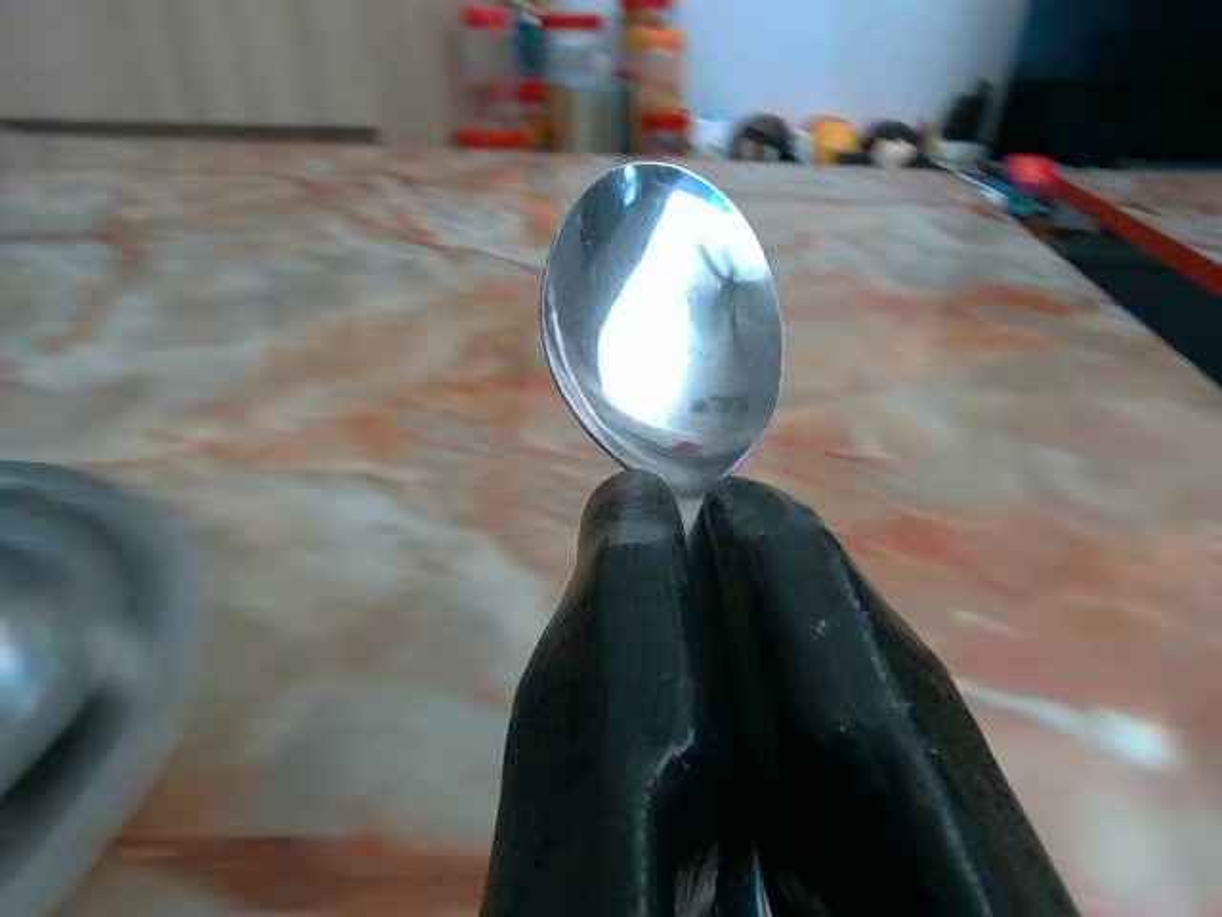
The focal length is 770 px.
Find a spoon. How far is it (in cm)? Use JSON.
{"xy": [663, 348], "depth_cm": 12.2}
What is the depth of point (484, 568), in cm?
22.5
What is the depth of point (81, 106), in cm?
89.6
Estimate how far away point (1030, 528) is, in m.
0.250
